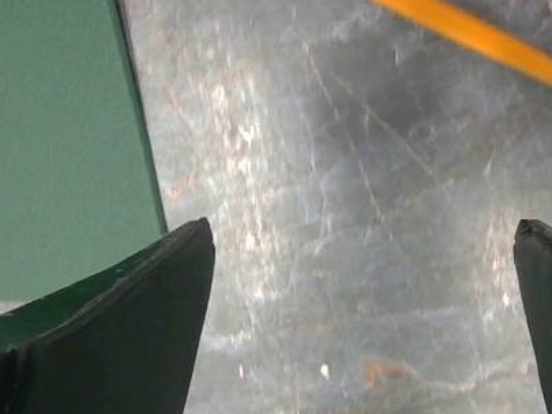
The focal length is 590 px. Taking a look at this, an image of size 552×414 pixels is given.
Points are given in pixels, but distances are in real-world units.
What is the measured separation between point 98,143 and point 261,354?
9.6 centimetres

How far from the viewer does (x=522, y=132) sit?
0.549 feet

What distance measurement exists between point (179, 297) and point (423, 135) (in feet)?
0.299

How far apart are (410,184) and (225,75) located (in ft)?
0.224

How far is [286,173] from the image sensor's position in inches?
7.71

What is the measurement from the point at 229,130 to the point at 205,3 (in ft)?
0.132

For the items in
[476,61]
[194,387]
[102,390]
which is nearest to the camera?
[102,390]

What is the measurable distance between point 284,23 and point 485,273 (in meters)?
0.103

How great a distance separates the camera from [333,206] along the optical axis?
196 millimetres

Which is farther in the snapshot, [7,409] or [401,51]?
[401,51]

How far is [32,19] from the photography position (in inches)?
7.81

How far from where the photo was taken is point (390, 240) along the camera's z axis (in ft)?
0.639

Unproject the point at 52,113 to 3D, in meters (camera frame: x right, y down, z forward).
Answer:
(-0.074, -0.032, 0.211)

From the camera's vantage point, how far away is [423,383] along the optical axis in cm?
21.4

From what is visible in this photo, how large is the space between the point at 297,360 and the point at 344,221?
0.201 ft

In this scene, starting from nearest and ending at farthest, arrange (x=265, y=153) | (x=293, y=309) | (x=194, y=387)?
(x=265, y=153), (x=293, y=309), (x=194, y=387)

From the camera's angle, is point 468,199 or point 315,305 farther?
point 315,305

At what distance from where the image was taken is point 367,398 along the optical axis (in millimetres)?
224

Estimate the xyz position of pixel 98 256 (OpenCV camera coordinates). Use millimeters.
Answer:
(-64, 18, 231)

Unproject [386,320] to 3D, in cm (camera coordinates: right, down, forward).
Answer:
(3.9, 4.0, 20.8)

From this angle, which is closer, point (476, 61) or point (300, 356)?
point (476, 61)

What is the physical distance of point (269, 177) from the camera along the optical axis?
0.198m

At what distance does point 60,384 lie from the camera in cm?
8.3
